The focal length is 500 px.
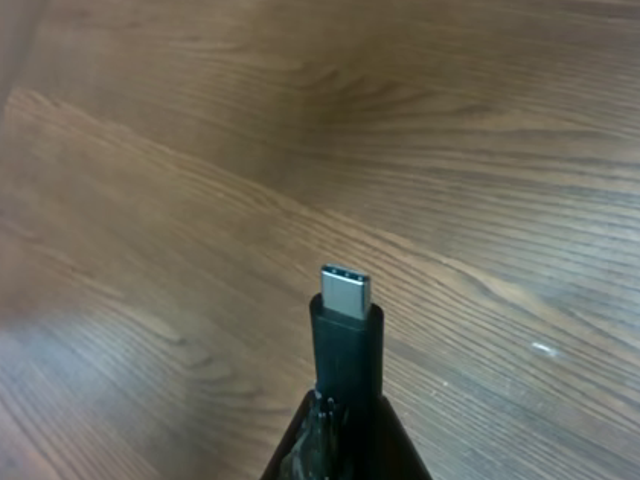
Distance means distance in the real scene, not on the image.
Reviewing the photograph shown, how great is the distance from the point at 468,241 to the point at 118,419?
1.268 feet

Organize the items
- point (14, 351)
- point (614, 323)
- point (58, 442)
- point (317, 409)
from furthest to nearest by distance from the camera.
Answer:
point (14, 351), point (58, 442), point (614, 323), point (317, 409)

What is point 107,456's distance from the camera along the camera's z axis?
50.6 centimetres

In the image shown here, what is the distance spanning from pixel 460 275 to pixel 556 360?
8.6cm

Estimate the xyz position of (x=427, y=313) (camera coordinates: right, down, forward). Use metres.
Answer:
(0.081, 0.055, 0.365)

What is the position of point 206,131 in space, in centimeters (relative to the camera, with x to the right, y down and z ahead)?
(-11.4, -11.0, 51.2)

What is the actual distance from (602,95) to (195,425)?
16.89 inches

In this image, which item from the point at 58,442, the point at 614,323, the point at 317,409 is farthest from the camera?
the point at 58,442

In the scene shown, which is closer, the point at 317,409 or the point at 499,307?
the point at 317,409

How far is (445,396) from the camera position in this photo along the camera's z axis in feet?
1.142

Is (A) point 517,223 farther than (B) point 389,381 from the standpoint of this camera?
No

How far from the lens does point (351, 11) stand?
446 millimetres

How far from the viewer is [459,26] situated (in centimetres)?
38.9

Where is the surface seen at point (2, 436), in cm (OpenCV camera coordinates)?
(-36.2, 22.5, 59.5)

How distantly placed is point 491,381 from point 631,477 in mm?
98

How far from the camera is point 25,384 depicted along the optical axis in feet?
1.940

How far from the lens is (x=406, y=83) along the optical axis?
40.5 cm

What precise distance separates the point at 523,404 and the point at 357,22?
0.344 m

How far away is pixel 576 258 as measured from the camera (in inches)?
12.52

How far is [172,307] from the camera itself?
496 millimetres

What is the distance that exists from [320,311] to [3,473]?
2.157 feet

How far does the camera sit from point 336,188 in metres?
0.423

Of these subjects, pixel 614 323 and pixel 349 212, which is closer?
pixel 614 323
